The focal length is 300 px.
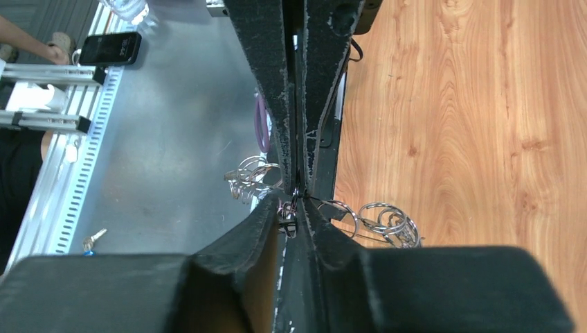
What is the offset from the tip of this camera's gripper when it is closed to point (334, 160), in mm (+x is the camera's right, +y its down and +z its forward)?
(78, -25, 338)

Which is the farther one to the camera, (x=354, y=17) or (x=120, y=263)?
(x=354, y=17)

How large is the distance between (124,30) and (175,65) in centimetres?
17.0

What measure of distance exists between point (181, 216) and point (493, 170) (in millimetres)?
503

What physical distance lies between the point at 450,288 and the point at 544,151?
53.3 cm

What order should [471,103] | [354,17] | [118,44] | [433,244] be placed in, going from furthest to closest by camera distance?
[118,44], [471,103], [433,244], [354,17]

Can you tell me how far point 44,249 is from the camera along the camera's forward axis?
0.555 metres

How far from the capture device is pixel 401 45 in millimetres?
518

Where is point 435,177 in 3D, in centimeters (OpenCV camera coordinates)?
(22.1, 2.0, 45.0)

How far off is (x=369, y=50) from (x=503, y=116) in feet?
0.782

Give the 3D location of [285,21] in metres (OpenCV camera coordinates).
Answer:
(-0.002, -0.043, 0.090)

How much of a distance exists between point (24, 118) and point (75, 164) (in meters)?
0.160

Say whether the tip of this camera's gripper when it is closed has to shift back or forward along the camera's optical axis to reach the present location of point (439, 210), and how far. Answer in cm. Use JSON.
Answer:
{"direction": "forward", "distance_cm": 28.9}

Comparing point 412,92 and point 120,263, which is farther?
point 412,92

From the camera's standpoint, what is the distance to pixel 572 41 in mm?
460

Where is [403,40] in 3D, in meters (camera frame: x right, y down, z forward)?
(0.198, -0.218, 0.519)

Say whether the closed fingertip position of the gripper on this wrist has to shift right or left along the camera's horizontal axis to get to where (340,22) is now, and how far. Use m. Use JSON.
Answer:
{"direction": "right", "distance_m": 0.021}

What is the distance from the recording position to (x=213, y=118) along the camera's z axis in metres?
0.554

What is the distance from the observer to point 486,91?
46.8 cm

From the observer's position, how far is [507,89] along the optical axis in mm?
462

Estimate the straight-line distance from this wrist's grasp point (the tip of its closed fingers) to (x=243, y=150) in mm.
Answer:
386

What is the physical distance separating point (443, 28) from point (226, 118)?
414mm

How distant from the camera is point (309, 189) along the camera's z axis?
0.136 m

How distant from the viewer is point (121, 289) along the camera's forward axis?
3.4 centimetres

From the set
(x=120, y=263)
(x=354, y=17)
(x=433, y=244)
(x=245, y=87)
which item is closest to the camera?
(x=120, y=263)

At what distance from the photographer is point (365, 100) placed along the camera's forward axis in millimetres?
505

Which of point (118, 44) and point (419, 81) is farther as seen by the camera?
point (118, 44)
